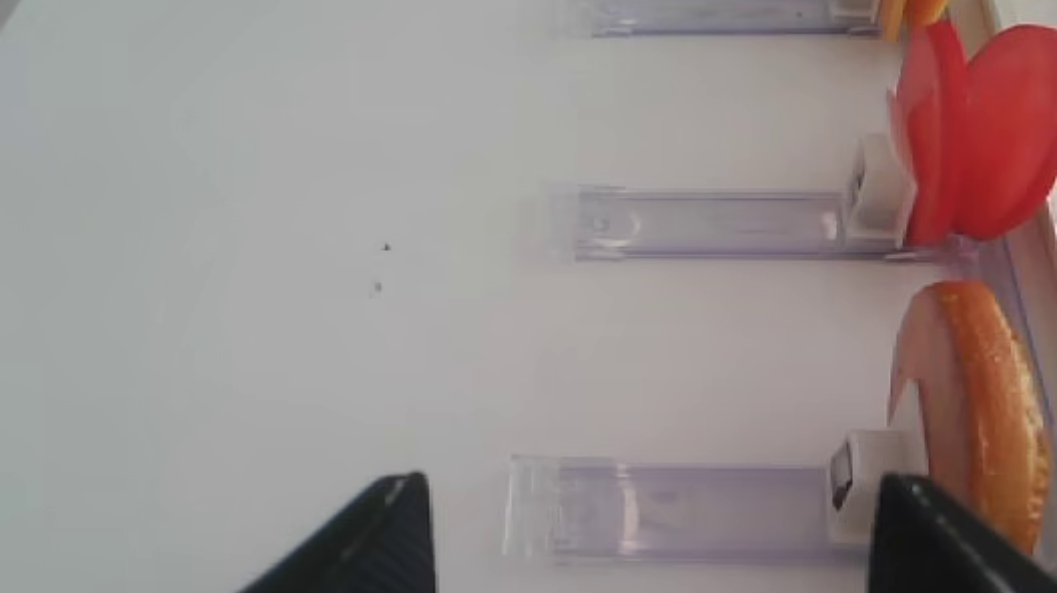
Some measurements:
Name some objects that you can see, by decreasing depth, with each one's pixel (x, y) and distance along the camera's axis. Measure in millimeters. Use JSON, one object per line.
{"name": "clear plastic rail", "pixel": [598, 223], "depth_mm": 406}
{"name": "red toy tomato slice", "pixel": [931, 87], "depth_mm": 342}
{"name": "clear plastic rail", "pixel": [560, 509], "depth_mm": 332}
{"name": "brown toy bun", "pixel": [987, 441], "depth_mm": 241}

